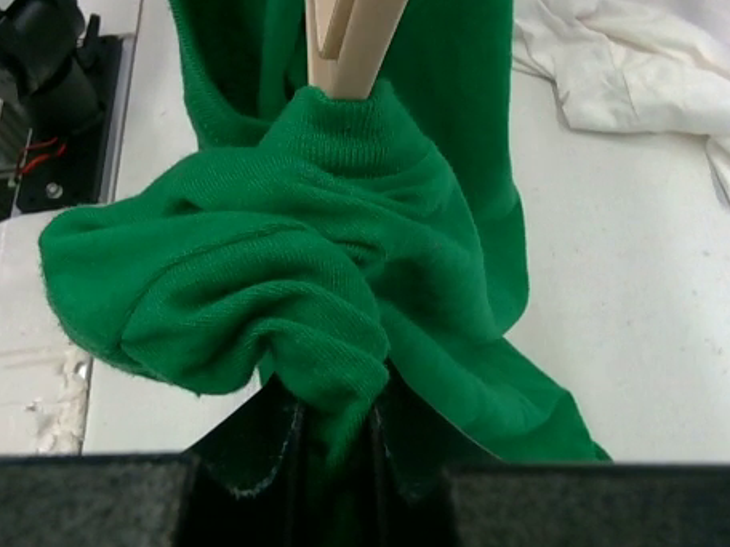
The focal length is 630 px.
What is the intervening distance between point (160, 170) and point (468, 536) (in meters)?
0.55

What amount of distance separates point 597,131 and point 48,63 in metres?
0.44

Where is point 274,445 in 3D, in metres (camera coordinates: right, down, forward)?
(-0.012, 0.023, 0.085)

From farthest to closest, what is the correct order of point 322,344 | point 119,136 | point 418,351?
point 119,136 → point 418,351 → point 322,344

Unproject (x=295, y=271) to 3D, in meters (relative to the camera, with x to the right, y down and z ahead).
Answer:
(-0.011, 0.000, 0.103)

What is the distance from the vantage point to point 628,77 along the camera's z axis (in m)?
0.50

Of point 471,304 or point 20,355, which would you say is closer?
point 471,304

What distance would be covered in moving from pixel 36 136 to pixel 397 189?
1.757ft

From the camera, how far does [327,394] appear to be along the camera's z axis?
0.10m

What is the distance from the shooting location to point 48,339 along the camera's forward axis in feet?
1.54

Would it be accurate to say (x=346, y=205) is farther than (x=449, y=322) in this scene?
No

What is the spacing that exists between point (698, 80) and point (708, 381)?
0.22 m

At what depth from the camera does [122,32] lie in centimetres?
61.4

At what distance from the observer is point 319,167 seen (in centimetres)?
11.1

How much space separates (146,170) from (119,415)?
0.21 meters

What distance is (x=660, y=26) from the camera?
20.30 inches

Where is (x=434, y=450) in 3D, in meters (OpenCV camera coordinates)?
(0.009, 0.023, 0.083)

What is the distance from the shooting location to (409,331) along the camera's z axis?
0.423 feet

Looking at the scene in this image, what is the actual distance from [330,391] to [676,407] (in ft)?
1.26

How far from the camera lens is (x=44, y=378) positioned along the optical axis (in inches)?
17.90

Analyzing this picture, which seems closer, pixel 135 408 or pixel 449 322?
pixel 449 322

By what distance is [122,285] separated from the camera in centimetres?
10.6

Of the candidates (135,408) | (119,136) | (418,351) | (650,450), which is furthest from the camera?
(119,136)
